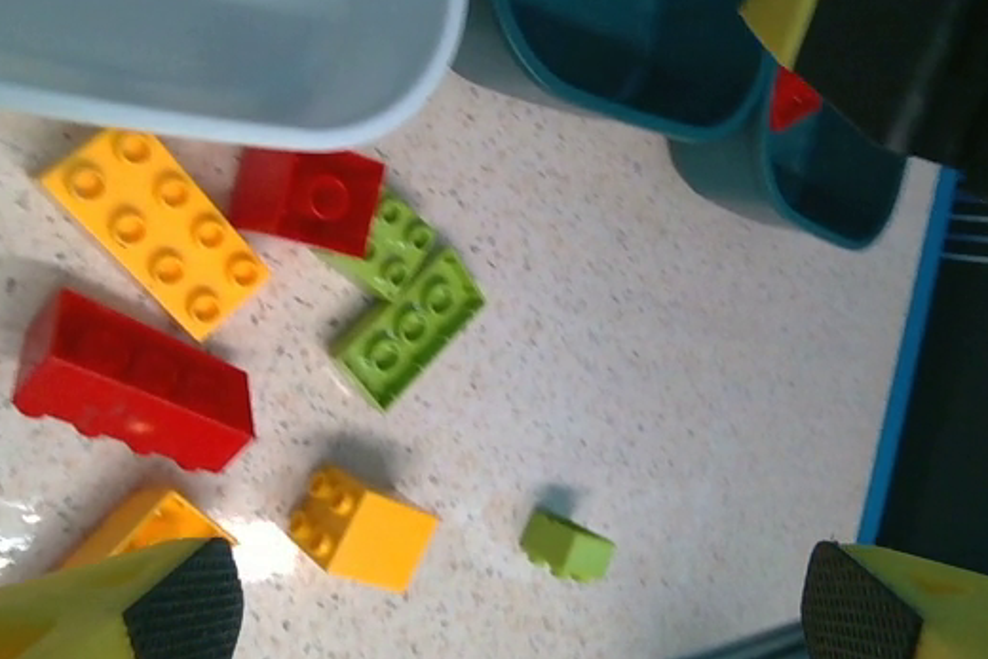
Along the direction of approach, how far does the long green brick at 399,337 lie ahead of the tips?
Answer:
Roughly 7.1 in.
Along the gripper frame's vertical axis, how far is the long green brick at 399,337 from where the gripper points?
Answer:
Down 2.6 in.
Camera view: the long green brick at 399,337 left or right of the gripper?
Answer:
Left.
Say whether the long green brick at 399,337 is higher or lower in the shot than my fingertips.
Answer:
Higher.
